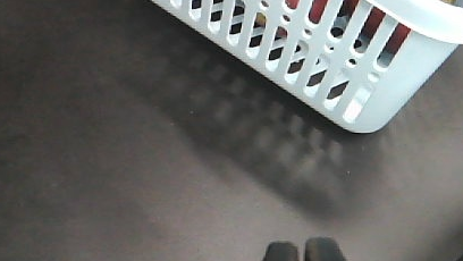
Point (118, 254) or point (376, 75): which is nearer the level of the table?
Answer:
point (118, 254)
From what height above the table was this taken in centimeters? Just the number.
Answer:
31.6
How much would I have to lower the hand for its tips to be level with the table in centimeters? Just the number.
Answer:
20.3
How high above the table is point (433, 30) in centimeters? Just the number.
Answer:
13.8
